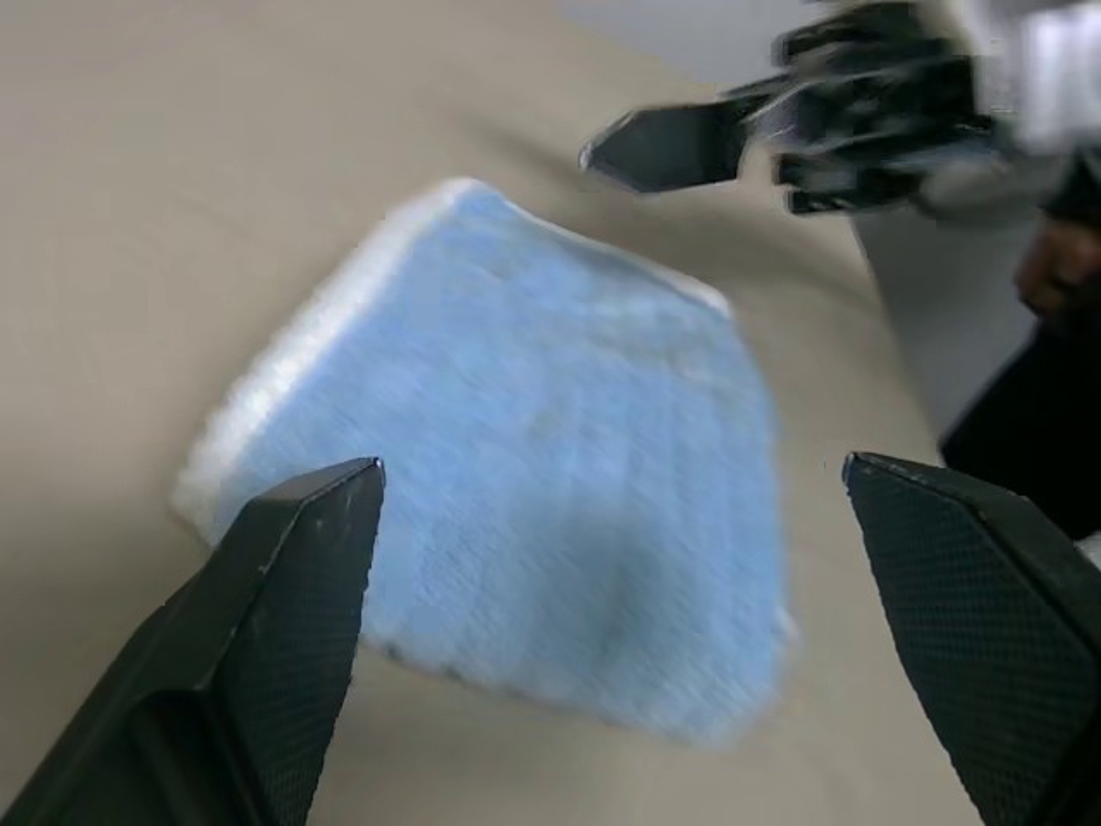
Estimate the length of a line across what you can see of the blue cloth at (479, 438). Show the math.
Real size: about 14.8 cm
Opposite edges: (276, 346), (784, 577)
Size in the image = sqrt((784 - 276)^2 + (577 - 346)^2) = 558 px
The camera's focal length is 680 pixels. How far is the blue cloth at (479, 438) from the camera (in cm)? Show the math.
Distance = focal length * real size / size in the image = 680 * 14.8 / 558 = 18.0 cm
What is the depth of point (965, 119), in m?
0.21
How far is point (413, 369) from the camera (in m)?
0.18
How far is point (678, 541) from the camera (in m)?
0.18
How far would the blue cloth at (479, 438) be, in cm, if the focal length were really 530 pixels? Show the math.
Distance = focal length * real size / size in the image = 530 * 14.8 / 558 = 14.1 cm
